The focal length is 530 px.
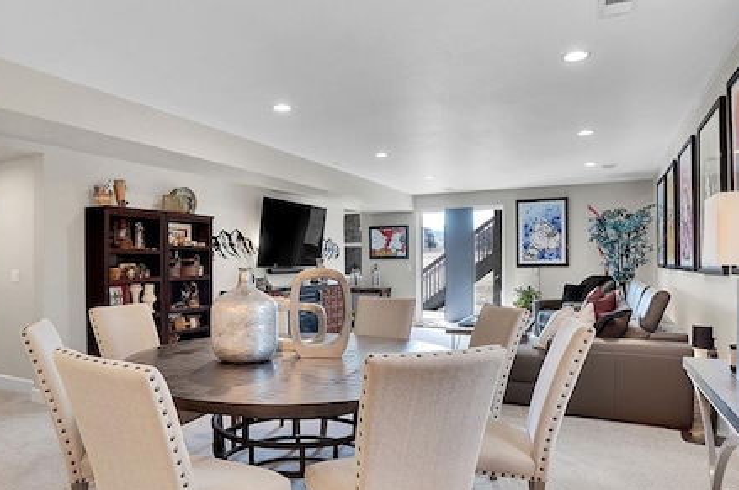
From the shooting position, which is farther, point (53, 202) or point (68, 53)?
point (53, 202)

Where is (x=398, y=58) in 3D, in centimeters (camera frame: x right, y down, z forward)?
(17, -115, 334)

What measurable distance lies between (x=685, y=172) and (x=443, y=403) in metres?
4.34

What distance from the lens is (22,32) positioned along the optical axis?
9.39 ft

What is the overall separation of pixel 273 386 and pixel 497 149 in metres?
4.74

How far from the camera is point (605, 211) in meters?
8.86

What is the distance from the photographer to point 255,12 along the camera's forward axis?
2693mm

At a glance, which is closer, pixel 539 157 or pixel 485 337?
pixel 485 337

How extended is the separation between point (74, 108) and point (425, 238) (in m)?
7.79

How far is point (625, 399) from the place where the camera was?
3.96 m

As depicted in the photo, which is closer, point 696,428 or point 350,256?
point 696,428

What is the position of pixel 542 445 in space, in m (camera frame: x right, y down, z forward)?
(0.67, 0.78, 2.11)

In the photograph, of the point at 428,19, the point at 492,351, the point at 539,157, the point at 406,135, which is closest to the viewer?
the point at 492,351

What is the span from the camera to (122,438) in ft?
4.62

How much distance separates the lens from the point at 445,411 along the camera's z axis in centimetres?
149

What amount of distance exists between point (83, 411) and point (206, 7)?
2.03 meters

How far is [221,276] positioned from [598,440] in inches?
172

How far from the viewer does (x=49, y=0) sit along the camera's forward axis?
99.4 inches

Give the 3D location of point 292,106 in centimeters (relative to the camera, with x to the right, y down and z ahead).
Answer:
(-63, -110, 427)

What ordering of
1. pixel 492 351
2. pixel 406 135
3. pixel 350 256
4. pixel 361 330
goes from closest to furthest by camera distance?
pixel 492 351 → pixel 361 330 → pixel 406 135 → pixel 350 256

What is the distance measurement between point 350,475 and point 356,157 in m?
4.86

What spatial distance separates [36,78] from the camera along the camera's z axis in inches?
133

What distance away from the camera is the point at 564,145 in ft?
19.4
